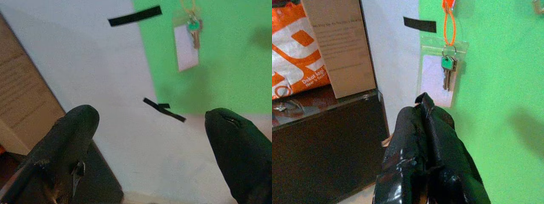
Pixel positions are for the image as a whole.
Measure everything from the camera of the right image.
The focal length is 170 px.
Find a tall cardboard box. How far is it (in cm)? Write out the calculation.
Position in the image: (339, 46)
Edges: (319, 49), (366, 36)
Size in pixels = √((366 − 319)² + (49 − 36)²) = 49 px
True size ≈ 15.8 cm
Distance from the camera = focal length × true size / size in pixels = 170 × 15.8 / 49 = 54.8 cm
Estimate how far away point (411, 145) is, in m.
0.062
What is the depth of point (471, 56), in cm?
21.9
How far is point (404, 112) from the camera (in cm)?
8.3
